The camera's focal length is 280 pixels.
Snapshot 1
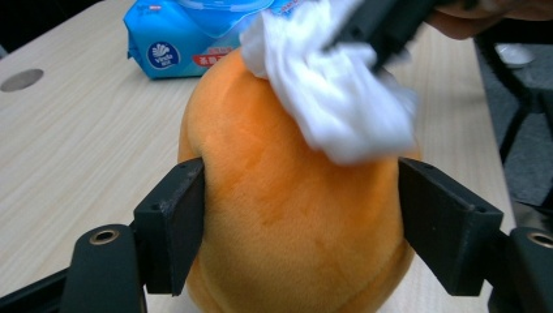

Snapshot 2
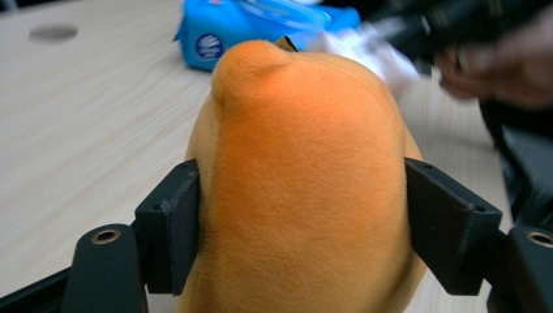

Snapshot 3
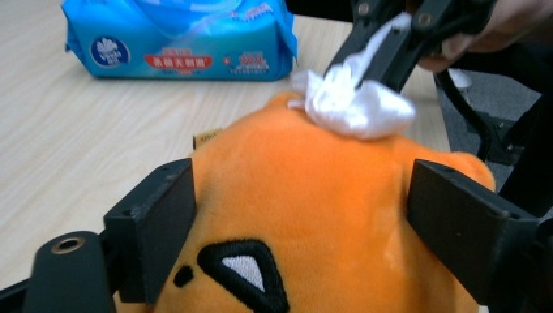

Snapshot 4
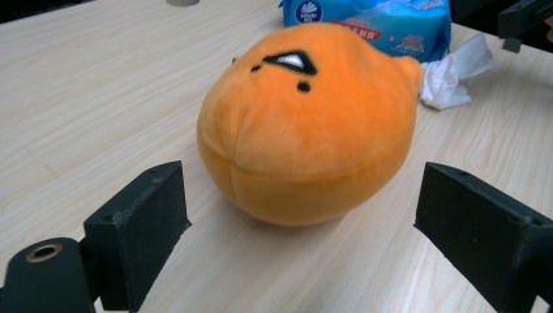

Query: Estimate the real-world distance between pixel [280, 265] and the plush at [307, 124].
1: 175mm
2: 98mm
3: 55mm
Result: 2
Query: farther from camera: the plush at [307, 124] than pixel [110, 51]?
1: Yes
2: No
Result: 2
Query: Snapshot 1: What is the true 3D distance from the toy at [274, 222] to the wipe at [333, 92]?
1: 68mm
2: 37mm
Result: 2
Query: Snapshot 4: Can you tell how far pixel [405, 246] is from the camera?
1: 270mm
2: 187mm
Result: 2
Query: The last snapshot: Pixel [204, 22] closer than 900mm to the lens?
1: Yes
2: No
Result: 1
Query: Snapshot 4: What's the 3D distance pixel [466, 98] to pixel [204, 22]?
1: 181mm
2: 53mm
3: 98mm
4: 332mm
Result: 4
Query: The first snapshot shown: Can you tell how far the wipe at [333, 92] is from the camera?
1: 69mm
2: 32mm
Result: 1
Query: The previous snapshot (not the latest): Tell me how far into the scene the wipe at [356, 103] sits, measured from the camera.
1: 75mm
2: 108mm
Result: 2
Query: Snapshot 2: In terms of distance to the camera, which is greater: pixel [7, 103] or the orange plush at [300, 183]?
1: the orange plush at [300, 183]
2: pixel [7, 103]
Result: 2
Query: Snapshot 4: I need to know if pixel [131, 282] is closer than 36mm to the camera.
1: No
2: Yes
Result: 1
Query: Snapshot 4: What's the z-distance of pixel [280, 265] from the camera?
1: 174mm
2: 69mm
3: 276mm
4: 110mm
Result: 1
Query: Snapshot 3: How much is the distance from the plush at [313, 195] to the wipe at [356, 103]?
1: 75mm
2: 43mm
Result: 2
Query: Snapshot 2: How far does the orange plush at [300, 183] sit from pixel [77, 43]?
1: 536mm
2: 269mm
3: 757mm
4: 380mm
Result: 4
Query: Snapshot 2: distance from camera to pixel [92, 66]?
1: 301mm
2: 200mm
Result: 1
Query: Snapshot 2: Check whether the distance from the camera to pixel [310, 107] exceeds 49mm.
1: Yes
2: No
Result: 1
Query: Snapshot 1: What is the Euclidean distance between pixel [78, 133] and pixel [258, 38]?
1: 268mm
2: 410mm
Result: 1
